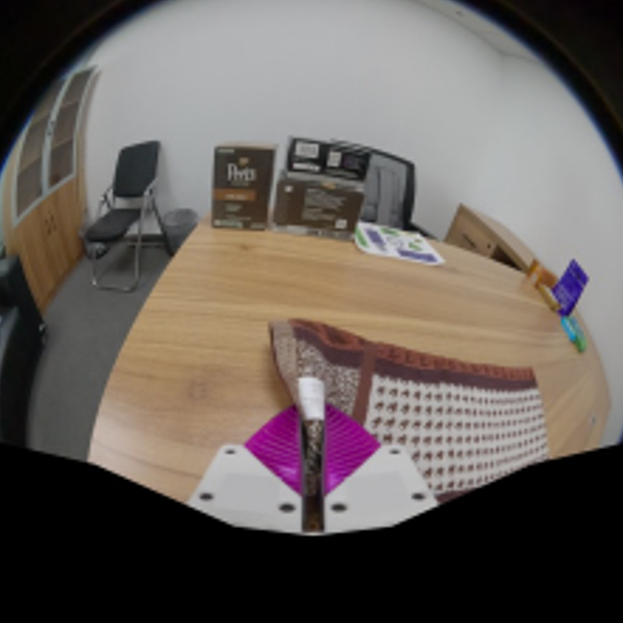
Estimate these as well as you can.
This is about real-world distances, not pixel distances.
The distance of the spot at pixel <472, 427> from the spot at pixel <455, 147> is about 1854 mm.
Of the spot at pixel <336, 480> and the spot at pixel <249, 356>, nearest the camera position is the spot at pixel <336, 480>.
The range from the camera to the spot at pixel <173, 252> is 1454 mm.
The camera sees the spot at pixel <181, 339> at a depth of 220 mm.
